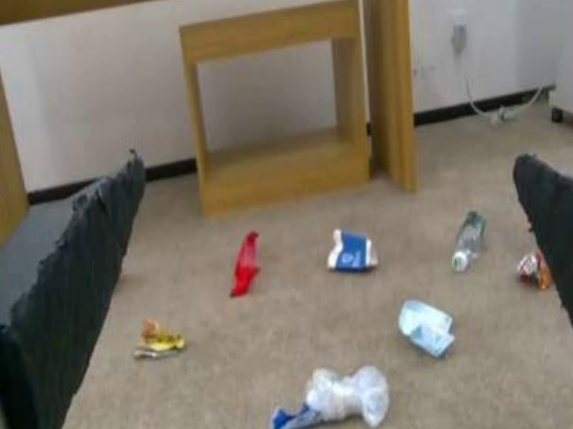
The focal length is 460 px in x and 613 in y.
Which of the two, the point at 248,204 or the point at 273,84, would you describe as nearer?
the point at 248,204

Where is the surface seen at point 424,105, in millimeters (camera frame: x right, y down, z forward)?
(631, -377, 2021)

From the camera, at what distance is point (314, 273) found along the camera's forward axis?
1110mm

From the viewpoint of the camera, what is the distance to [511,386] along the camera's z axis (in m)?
0.737

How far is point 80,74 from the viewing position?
5.883 ft

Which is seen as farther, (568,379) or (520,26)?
(520,26)

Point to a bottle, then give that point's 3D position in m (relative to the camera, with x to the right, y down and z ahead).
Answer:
[467, 242], at (0.426, 0.048, 1.049)

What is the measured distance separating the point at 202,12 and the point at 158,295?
3.367ft

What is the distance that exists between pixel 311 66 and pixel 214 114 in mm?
446

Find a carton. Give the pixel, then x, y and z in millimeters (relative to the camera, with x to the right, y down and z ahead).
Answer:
(353,250), at (161, 64, 1088)

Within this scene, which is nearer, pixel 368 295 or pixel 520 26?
pixel 368 295

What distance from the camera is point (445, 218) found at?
1.246 meters

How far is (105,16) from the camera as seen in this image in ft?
5.773

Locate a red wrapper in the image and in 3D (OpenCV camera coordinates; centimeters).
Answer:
(246,264), at (-10.2, 9.3, 114.0)

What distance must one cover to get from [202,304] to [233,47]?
2.093 ft

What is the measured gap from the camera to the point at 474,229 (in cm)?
106.5

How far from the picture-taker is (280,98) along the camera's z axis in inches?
75.46

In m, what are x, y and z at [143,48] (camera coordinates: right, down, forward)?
(-0.582, -0.510, 1.806)

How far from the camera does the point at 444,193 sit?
1386mm

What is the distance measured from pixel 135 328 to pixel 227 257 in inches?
11.75
